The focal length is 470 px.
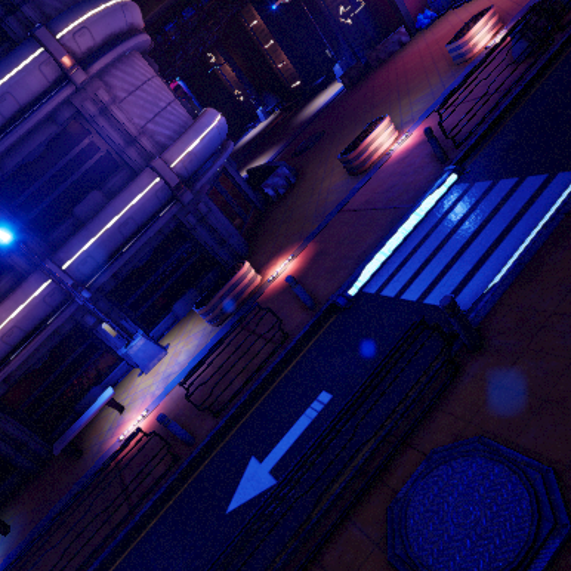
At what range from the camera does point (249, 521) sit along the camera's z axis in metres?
5.84

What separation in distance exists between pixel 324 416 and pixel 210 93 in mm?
50052

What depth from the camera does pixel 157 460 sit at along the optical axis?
1115 cm

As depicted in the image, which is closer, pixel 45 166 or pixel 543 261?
pixel 543 261

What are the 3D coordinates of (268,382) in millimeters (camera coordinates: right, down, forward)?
(-395, 2296, 10918)

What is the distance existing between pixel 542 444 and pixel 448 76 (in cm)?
1664

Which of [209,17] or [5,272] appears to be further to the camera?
[209,17]

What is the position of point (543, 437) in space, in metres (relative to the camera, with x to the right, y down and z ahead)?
(3.13, 1.85, 5.58)

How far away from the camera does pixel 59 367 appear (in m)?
16.4

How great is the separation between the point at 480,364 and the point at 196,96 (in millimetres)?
54218

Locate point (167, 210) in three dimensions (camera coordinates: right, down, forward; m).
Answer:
(-4.08, -2.53, 16.77)

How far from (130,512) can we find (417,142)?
529 inches

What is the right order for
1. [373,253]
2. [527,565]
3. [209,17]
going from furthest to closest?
[209,17] → [373,253] → [527,565]

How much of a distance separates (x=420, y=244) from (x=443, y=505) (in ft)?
22.1

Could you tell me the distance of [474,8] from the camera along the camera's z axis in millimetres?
24006

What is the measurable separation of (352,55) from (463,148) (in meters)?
21.8

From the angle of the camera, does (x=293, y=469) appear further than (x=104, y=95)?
No

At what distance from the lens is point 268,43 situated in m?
37.5

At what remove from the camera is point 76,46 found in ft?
49.0

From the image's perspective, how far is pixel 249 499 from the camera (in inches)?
329

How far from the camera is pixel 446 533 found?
5319 mm

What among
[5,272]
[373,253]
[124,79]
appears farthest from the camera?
[124,79]

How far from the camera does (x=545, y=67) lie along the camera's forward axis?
13.9 meters
